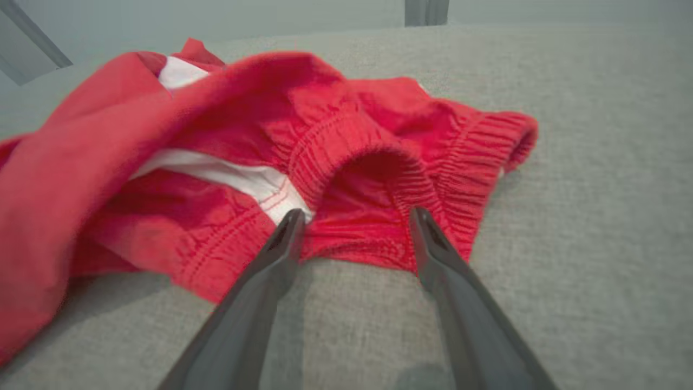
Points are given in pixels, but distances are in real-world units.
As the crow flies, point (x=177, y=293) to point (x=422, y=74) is 6.5 inches.
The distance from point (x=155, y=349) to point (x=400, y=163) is 4.2 inches.
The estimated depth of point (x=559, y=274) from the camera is 3.3 inches.
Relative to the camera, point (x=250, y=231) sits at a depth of 4.0 inches.
